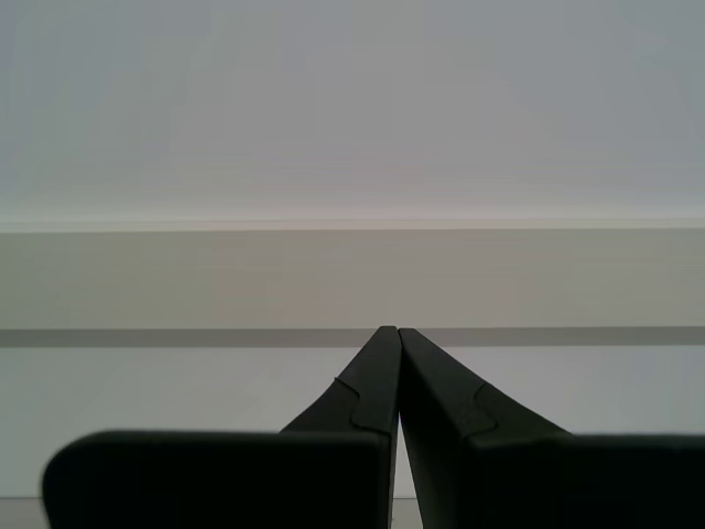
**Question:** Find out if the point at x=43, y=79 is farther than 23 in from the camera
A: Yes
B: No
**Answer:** B

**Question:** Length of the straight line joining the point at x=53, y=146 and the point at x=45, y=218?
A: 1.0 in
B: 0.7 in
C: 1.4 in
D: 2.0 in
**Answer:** D

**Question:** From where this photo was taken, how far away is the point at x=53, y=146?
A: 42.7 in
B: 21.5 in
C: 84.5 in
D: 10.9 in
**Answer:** D

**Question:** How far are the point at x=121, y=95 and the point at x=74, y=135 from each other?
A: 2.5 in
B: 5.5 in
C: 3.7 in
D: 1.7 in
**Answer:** D

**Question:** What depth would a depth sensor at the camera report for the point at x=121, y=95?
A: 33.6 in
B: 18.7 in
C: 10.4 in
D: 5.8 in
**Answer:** C

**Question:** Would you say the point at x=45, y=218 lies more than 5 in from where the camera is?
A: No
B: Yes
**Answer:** B

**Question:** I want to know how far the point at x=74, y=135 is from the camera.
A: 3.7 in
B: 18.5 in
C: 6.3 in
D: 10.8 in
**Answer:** D

